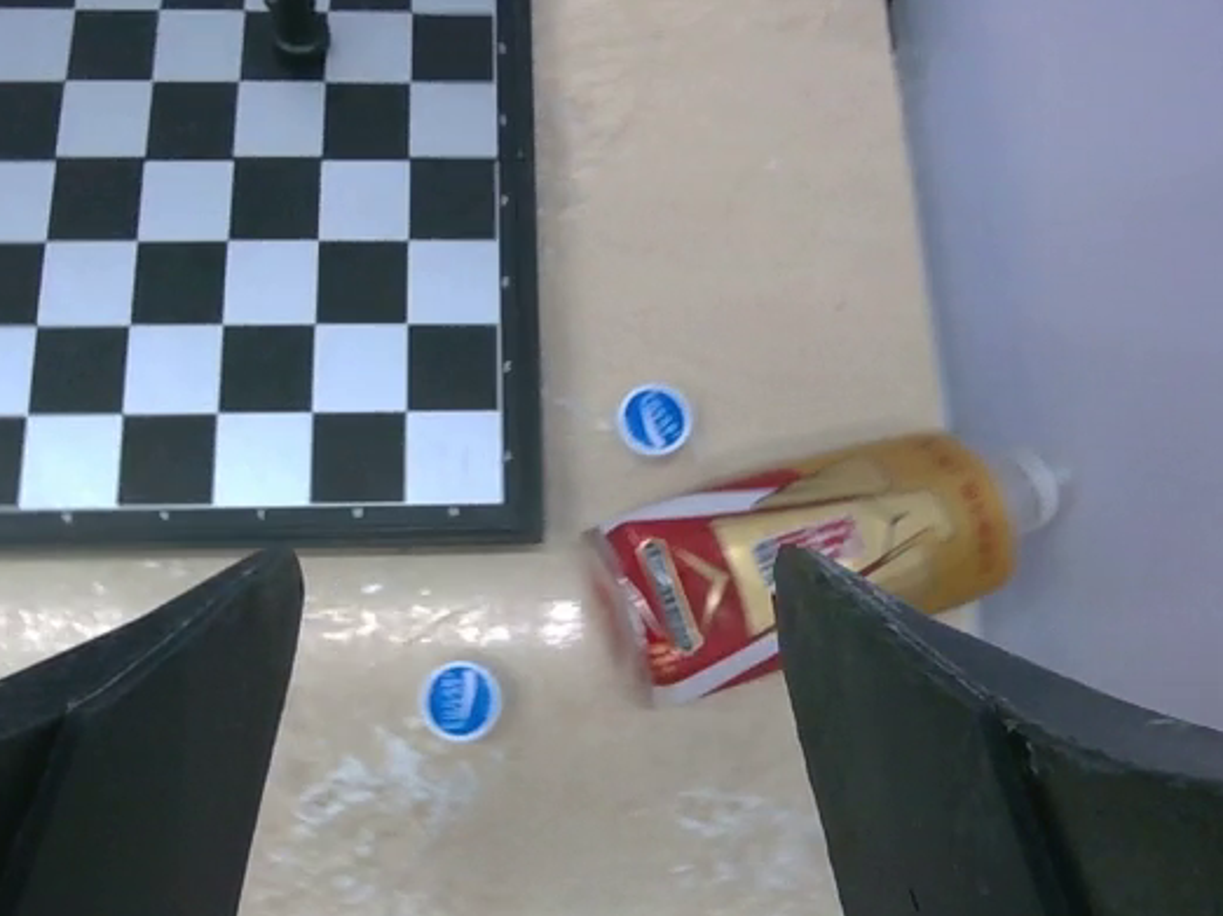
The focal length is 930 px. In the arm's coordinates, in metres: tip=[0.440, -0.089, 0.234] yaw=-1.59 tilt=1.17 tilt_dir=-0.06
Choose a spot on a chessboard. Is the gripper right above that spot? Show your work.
Chessboard: at (179, 286)
Where the gripper would land: (491, 665)
Offset right in the image ≈ -0.125 m
Offset up in the image ≈ 0.141 m
Image right, in the arm's axes = (cos(yaw), sin(yaw)) = (cos(-1.59), sin(-1.59)) = (-0.019, -1.000)
Image up, in the arm's axes = (-sin(yaw), cos(yaw)) = (1.000, -0.019)
Move = offset right × image right + offset up × image up = -0.125 × (-0.019, -1.000) + 0.141 × (1.000, -0.019) = (0.143, 0.122) m
New position = tip + move = (0.440, -0.089) + (0.143, 0.122) = (0.583, 0.033) m
Distance to move = √(0.143² + 0.122²) = 0.188 m
Lined up (within 0.02 m)? 0.188 ≥ 0.02, so no
